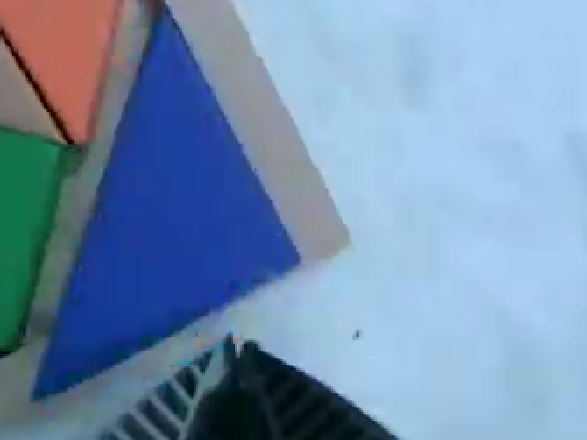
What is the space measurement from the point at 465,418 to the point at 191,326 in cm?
5.4

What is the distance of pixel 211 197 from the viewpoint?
132 millimetres

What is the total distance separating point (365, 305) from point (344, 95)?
0.125 feet

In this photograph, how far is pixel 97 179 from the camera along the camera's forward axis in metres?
0.133

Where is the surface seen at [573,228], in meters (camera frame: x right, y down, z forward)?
(0.052, 0.002, 0.147)

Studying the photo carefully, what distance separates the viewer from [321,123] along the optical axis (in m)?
0.141

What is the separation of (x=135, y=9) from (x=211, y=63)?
16 millimetres

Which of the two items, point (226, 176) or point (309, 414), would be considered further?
point (226, 176)

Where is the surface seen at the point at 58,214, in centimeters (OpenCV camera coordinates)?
(-3.9, -0.1, 13.3)

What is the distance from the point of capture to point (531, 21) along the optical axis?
14.4 cm

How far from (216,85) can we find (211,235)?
0.025 metres

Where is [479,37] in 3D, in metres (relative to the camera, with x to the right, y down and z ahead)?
(0.033, -0.033, 0.143)

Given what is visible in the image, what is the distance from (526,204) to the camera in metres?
0.146

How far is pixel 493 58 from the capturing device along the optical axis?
0.471ft

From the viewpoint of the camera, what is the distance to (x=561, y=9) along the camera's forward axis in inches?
5.68

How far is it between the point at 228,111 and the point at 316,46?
0.022 meters

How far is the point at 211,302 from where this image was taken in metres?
0.135

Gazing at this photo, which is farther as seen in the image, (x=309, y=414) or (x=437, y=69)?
(x=437, y=69)

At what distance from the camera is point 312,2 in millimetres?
140

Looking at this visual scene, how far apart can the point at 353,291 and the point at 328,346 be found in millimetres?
11
